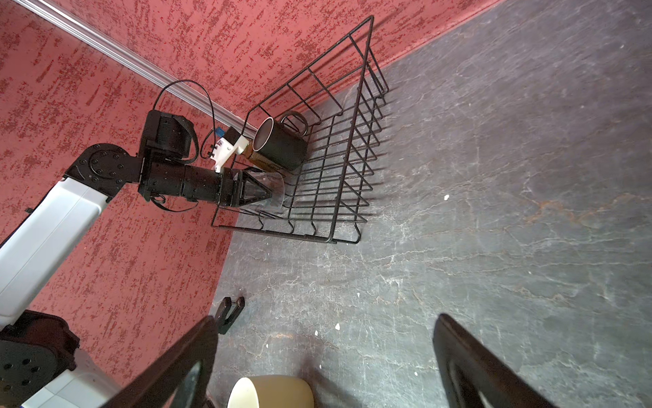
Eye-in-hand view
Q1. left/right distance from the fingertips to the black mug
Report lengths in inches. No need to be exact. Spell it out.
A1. left four inches

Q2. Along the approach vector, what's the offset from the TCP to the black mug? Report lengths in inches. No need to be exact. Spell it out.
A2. seventeen inches

